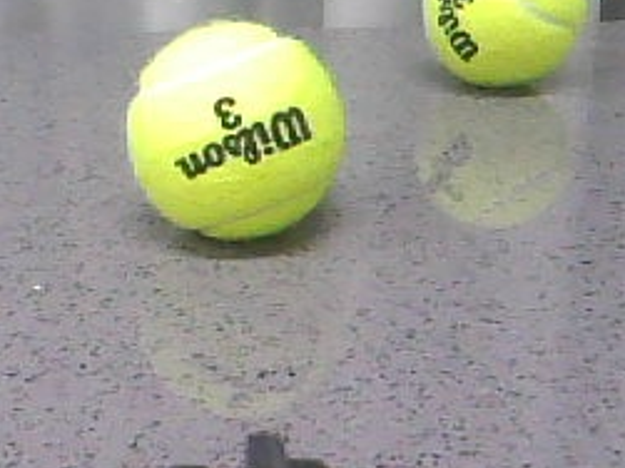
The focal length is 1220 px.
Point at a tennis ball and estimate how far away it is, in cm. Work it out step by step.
Pixel: (240, 115)
Edges: (202, 230), (270, 27)
Size in pixels = √((270 − 202)² + (230 − 27)²) = 214 px
Real size ≈ 6.2 cm
Depth = focal length × real size / size in pixels = 1220 × 6.2 / 214 = 35.3 cm
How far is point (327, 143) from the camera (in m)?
0.354
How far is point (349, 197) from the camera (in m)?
0.412
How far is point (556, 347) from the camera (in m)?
0.315
